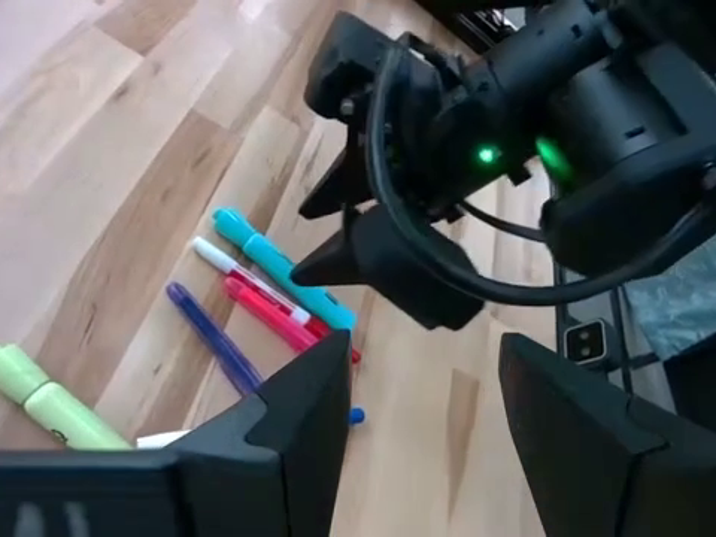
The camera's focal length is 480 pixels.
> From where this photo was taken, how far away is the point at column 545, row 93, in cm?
21.1 cm
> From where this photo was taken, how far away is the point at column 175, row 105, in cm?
36.6 cm
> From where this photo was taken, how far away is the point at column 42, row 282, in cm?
26.7 cm
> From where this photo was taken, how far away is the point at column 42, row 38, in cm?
33.1 cm
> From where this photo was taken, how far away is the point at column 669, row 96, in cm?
16.7 cm
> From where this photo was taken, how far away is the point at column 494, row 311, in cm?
46.1 cm
